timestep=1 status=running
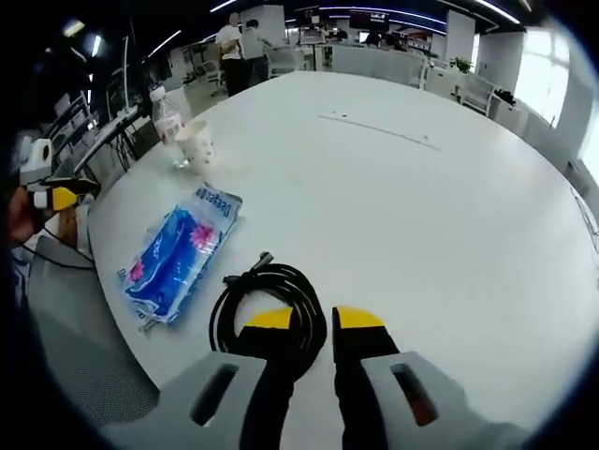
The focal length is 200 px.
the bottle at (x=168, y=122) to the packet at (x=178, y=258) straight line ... 25.7 cm
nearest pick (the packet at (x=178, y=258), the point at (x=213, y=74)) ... the packet at (x=178, y=258)
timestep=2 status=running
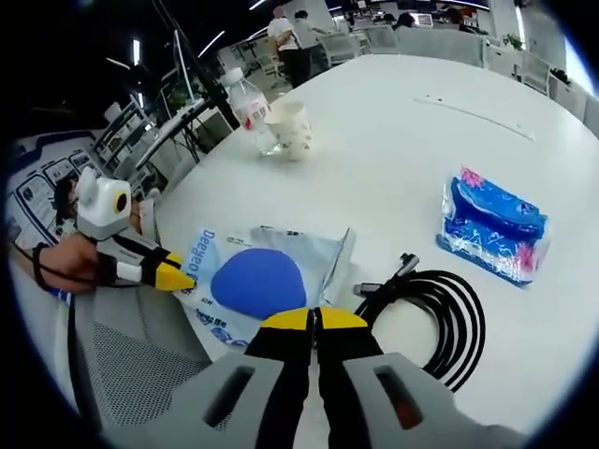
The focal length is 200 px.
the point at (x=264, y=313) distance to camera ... 16.4 cm
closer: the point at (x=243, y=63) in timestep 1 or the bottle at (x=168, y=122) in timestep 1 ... the bottle at (x=168, y=122) in timestep 1
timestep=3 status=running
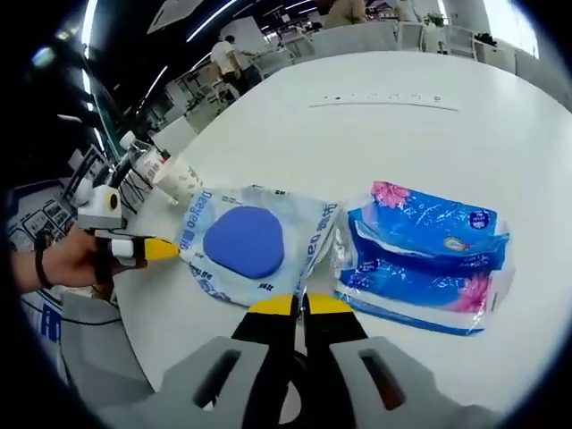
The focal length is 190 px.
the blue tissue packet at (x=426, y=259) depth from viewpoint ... 10.1 cm
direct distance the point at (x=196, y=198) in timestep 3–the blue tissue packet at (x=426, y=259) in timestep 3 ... 27.3 cm
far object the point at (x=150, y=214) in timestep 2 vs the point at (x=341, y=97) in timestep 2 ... the point at (x=150, y=214) in timestep 2
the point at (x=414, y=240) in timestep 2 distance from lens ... 17.5 cm
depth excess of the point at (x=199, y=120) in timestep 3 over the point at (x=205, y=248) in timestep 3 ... 370.8 cm
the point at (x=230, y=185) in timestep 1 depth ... 29.0 cm
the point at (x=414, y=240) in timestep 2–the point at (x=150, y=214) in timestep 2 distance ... 108.9 cm
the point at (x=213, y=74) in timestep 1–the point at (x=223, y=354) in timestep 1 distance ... 529.1 cm
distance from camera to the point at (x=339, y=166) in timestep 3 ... 21.2 cm
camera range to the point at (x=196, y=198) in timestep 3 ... 24.2 cm
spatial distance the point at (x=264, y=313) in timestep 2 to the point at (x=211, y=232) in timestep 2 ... 12.9 cm
